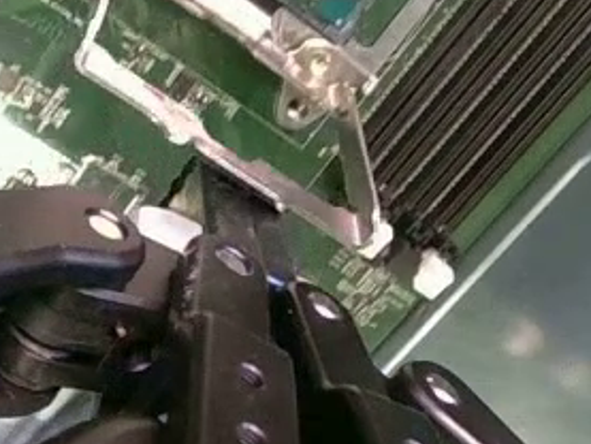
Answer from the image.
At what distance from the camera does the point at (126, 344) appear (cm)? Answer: Depth: 11.2 centimetres.
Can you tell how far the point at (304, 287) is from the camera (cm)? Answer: The point at (304, 287) sits about 13.6 centimetres away.
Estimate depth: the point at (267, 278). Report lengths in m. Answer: About 0.133 metres.
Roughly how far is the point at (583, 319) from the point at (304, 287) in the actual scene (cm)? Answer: Approximately 8.4 centimetres.
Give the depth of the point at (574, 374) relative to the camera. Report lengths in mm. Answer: The depth is 187 millimetres.
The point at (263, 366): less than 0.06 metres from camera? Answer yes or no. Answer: no
